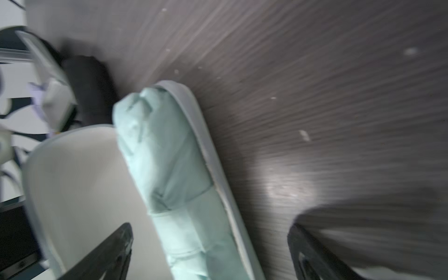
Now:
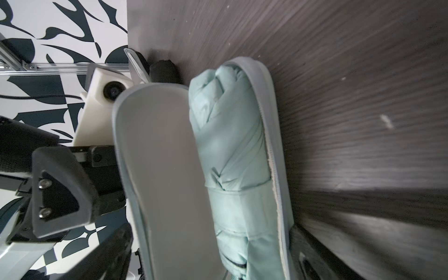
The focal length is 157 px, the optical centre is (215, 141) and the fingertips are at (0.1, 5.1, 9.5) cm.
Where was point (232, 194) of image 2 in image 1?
[179, 210]
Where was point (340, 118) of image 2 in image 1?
[272, 131]
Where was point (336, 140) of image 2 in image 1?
[271, 150]
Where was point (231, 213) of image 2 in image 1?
[182, 232]
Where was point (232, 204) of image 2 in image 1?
[180, 222]
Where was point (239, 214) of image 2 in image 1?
[190, 228]
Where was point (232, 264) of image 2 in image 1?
out of view
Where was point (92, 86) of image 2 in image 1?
out of view
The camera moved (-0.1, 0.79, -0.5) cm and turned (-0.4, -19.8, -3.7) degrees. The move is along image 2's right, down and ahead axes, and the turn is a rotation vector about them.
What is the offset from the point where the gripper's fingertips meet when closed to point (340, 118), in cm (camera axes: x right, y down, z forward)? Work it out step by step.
In image 1: (272, 131)
Lens distortion: small
Corrected for the turn = (272, 131) rotated by (0.4, 19.8, 3.7) degrees = (346, 134)
Disparity in y = 134 - 118 = 16 px
Pixels from centre = 134 - 141 = -7 px
Depth = (focal length · move down - pixels from centre · move ahead) / disparity = (157 · 0.79 - (-7) · (-0.5)) / 16 = (124.03 - 3.5) / 16 = 120.53 / 16 = 7.5 cm
Right of the camera = (x - centre x) · depth / focal length = (340 - 215) · 7.5 / 157 = 6.0 cm
Down from the camera = (y - centre y) · depth / focal length = (118 - 141) · 7.5 / 157 = -1.1 cm
From the fingertips = (right, down, depth) - fingertips = (6.0, -1.1, 7.5) - (0.1, 5.1, 9.5) = (5.9, -6.2, -2.0) cm
Between the fingers? no
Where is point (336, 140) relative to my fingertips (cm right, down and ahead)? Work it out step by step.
In image 1: (271, 150)
Lens distortion: small
Corrected for the turn = (271, 150) rotated by (0.4, 19.8, 3.7) degrees = (343, 157)
Disparity in y = 157 - 140 = 17 px
Pixels from centre = 157 - 141 = 16 px
Depth = (focal length · move down - pixels from centre · move ahead) / disparity = (157 · 0.79 - 16 · (-0.5)) / 17 = (124.03 - (-8)) / 17 = 132.03 / 17 = 7.8 cm
Right of the camera = (x - centre x) · depth / focal length = (336 - 215) · 7.8 / 157 = 6.0 cm
Down from the camera = (y - centre y) · depth / focal length = (140 - 141) · 7.8 / 157 = 0.0 cm
From the fingertips = (right, down, depth) - fingertips = (6.0, 0.0, 7.8) - (0.1, 5.1, 9.5) = (5.9, -5.1, -1.7) cm
Between the fingers? no
